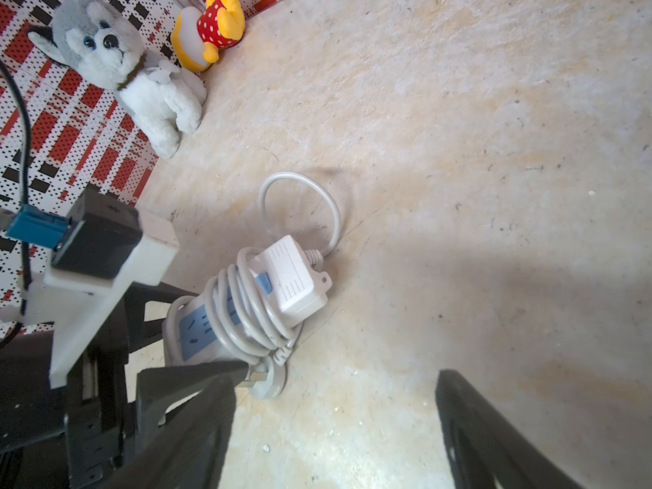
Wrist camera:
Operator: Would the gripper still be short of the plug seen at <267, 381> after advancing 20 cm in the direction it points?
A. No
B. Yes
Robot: A
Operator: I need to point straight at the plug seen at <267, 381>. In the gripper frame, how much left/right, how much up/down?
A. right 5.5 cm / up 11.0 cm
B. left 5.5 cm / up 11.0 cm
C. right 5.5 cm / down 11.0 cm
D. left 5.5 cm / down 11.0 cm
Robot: D
